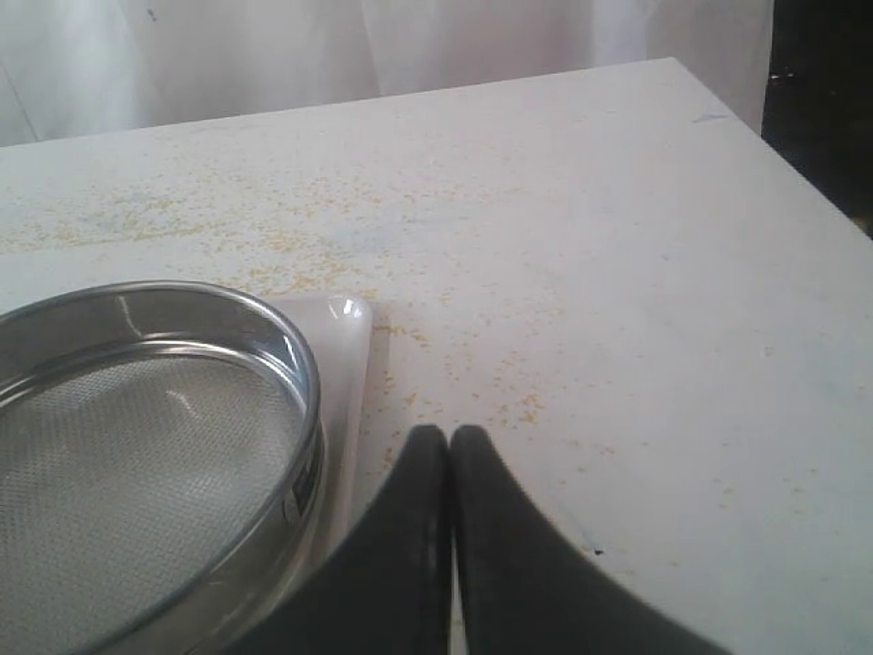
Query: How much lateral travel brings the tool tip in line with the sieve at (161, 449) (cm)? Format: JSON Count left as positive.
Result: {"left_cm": 13.0}
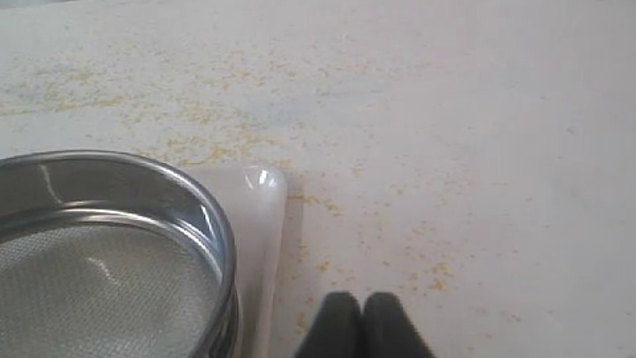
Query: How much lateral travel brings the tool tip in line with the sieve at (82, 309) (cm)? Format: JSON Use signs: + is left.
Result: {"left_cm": 13.1}
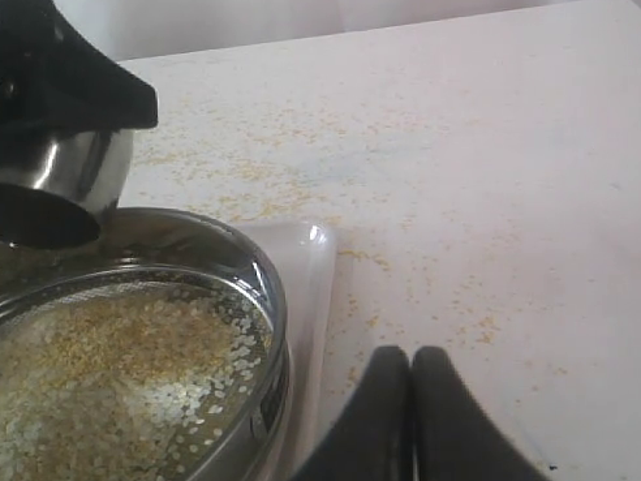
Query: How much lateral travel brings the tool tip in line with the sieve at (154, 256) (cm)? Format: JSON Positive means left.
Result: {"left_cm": 13.7}
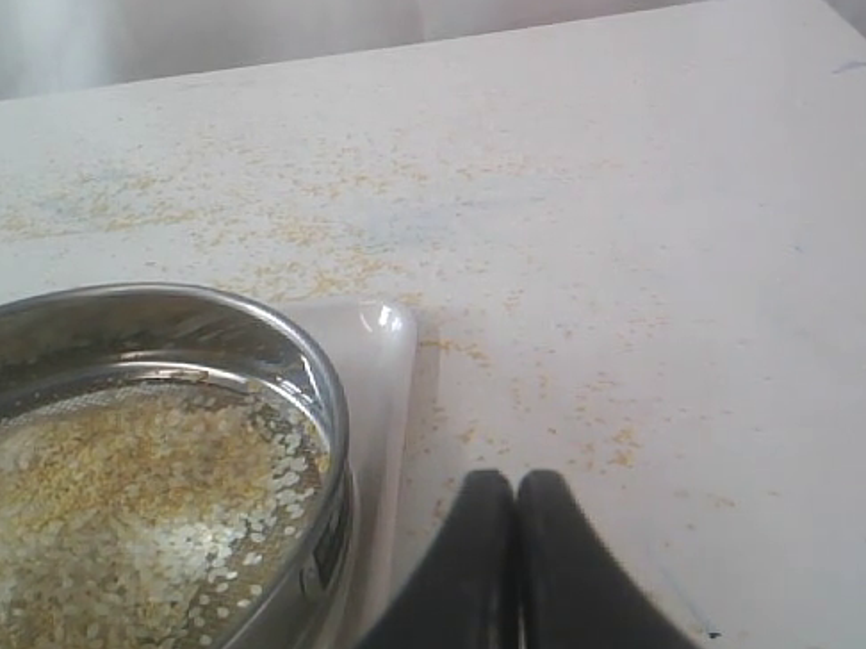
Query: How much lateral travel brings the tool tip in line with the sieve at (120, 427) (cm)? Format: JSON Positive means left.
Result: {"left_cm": 15.1}
